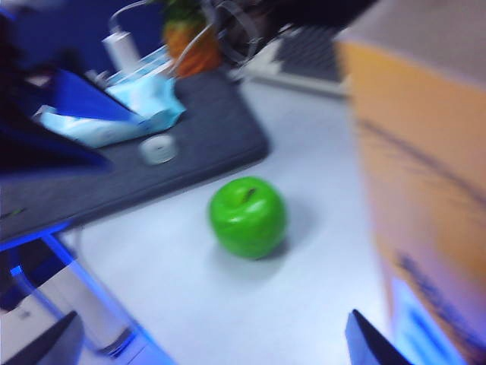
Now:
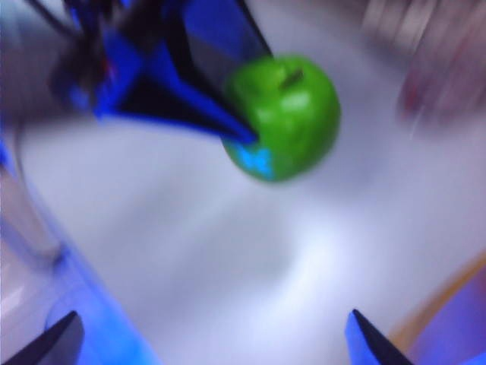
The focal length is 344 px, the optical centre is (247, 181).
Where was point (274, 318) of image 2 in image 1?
[304, 345]
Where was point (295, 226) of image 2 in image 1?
[311, 259]
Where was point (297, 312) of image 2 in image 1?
[325, 336]
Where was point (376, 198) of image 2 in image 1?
hidden
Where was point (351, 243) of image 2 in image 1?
[365, 265]
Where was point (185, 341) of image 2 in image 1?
out of view
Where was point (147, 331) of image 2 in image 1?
out of view
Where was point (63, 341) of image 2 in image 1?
on the gripper
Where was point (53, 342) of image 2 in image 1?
on the gripper
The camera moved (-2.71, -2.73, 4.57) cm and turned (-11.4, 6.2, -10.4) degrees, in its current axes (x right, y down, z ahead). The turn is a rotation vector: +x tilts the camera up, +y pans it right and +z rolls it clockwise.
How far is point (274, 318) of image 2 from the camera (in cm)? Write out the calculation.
Match in image 1: (304, 345)
Lens distortion: small
With the camera's turn undone = (304, 345) rotated by (11.4, -6.2, 10.4) degrees = (242, 270)
Shift in y = 270 − 318 = -48 px
Pixels from centre = 270 − 181 = 89 px
Depth = (focal length × move down − pixels from centre × move ahead) ÷ shift = (344 × (-2.73) − 89 × 4.57) ÷ (-48) = (-939.12 − 406.73) ÷ (-48) = -1345.85 ÷ (-48) = 28.0 cm
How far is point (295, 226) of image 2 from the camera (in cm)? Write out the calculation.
Match in image 1: (311, 259)
Lens distortion: small
With the camera's turn undone = (311, 259) rotated by (11.4, -6.2, 10.4) degrees = (264, 196)
Shift in x = 264 − 295 = -31 px
Pixels from centre = 264 − 247 = 17 px
Depth = (focal length × move right − pixels from centre × move ahead) ÷ shift = (344 × (-2.71) − 17 × 4.57) ÷ (-31) = (-932.24 − 77.69) ÷ (-31) = -1009.93 ÷ (-31) = 32.6 cm
